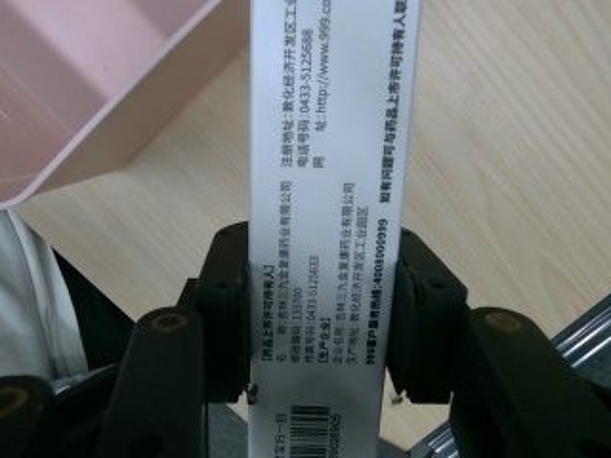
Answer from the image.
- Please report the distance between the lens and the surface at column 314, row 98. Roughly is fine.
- about 7 cm
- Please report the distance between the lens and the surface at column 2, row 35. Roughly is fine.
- about 25 cm
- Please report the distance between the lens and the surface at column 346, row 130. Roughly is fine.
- about 8 cm
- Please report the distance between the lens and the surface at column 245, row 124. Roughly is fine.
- about 28 cm
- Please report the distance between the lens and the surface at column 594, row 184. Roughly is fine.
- about 31 cm
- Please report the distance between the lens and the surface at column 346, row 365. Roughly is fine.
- about 9 cm
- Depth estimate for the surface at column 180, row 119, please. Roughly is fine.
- about 27 cm
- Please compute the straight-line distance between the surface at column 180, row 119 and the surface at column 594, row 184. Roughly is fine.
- about 30 cm
